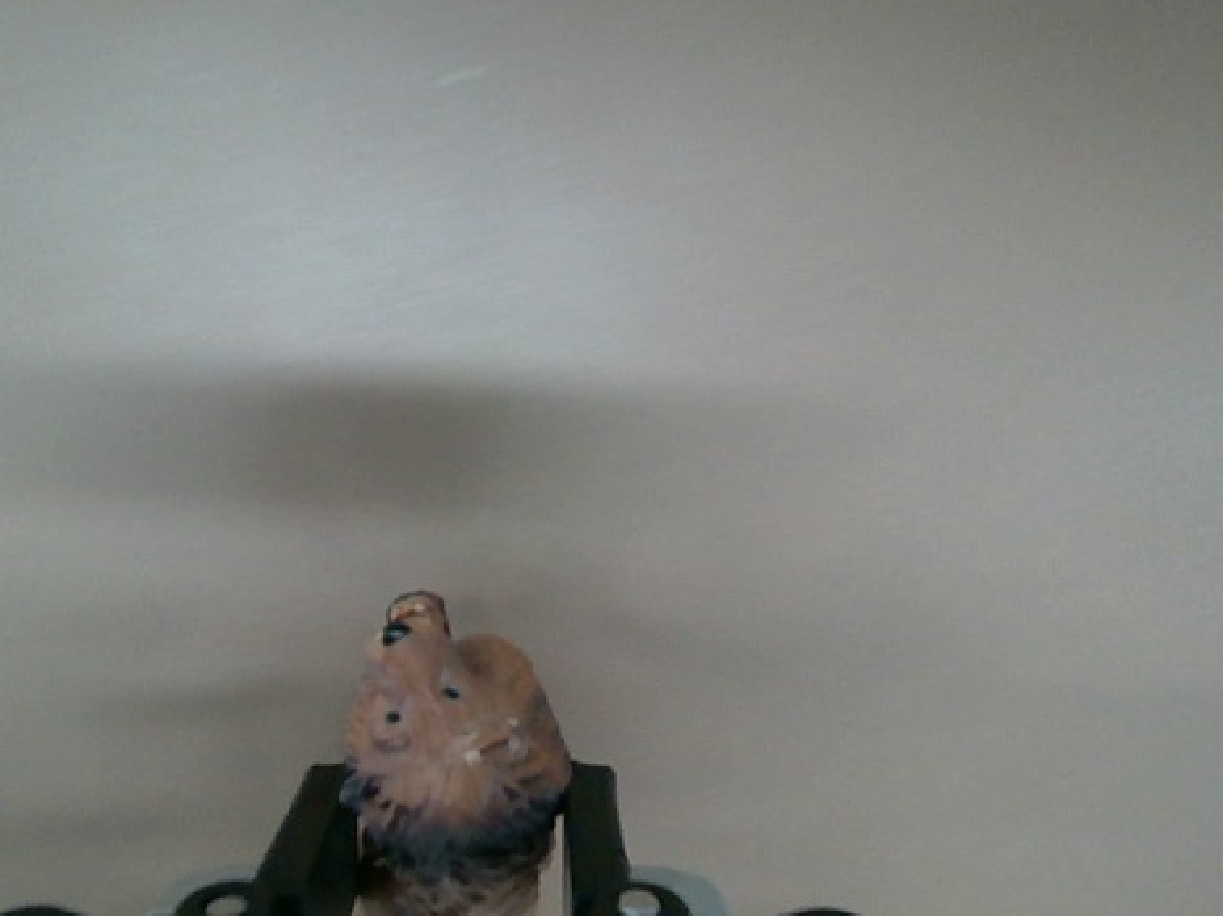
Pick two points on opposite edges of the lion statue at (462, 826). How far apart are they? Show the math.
Real span ≈ 2.7 cm
Edge pixels: (358, 826), (555, 826)
Span in the image = 555 - 358 = 197 px
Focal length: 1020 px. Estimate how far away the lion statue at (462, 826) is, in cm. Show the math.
Depth = focal length · real span / span in the image = 1020 · 2.7 / 197 = 14.0 cm
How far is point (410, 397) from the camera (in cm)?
24.0
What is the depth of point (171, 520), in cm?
23.8
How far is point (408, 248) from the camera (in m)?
0.237
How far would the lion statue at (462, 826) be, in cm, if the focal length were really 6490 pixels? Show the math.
Depth = focal length · real span / span in the image = 6490 · 2.7 / 197 = 88.9 cm
